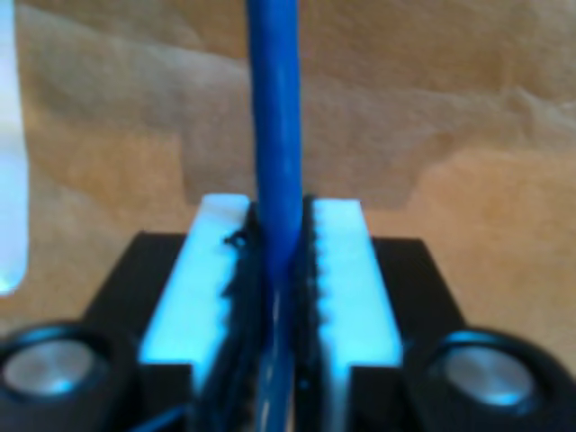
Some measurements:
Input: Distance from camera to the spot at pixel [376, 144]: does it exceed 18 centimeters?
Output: nope
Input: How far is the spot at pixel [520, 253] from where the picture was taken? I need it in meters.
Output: about 0.098 meters
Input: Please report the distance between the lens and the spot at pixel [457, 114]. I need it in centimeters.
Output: about 8.7 centimeters
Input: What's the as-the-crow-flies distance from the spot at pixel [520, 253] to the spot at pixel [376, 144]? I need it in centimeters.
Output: about 3.3 centimeters
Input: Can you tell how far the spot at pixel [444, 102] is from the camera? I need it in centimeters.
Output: about 8.7 centimeters
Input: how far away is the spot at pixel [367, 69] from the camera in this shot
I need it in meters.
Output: about 0.085 meters
